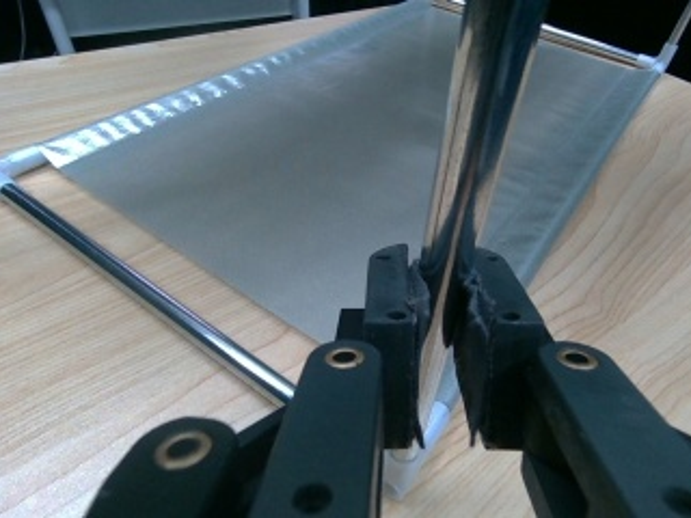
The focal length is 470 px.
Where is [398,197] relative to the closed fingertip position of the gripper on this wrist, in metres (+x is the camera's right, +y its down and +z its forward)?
(0.010, -0.042, 0.156)

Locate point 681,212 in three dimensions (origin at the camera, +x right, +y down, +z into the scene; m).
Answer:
(0.206, -0.029, 0.269)

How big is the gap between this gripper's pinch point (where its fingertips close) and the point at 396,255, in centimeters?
1.4

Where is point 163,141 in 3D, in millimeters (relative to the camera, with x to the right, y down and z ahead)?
(-112, -73, 298)

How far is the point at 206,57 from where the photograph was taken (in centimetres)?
39.2

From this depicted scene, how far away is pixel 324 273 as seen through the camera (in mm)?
223

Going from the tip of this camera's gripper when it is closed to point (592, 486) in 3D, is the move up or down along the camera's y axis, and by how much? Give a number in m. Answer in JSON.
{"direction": "down", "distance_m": 0.019}

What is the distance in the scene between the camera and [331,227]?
247 mm

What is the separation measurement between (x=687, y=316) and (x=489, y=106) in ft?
0.683

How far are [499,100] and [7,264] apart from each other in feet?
0.769

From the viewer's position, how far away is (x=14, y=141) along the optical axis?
0.292 meters

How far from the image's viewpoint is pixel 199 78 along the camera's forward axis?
14.32 inches

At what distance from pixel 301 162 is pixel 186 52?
188 millimetres

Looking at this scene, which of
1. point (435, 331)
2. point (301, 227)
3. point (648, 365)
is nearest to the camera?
point (435, 331)

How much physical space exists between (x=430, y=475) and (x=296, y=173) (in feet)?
0.602

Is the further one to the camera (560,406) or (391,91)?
(391,91)

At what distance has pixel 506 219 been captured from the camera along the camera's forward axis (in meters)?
0.258

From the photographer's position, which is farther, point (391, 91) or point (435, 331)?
point (391, 91)

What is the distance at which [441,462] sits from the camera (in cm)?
16.1

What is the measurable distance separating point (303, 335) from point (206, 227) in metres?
0.084

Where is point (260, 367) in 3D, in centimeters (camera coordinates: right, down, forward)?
(-3.2, 4.2, 18.4)

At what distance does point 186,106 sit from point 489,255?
28.7cm

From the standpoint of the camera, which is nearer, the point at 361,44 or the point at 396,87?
the point at 396,87

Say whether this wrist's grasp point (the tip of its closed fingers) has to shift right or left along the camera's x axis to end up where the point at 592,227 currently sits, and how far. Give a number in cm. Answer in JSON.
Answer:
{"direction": "right", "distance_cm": 12.1}

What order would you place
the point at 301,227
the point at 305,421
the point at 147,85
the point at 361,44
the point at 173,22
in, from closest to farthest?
the point at 305,421
the point at 301,227
the point at 147,85
the point at 361,44
the point at 173,22

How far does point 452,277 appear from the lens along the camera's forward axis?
0.293 ft

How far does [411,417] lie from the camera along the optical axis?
0.081 meters
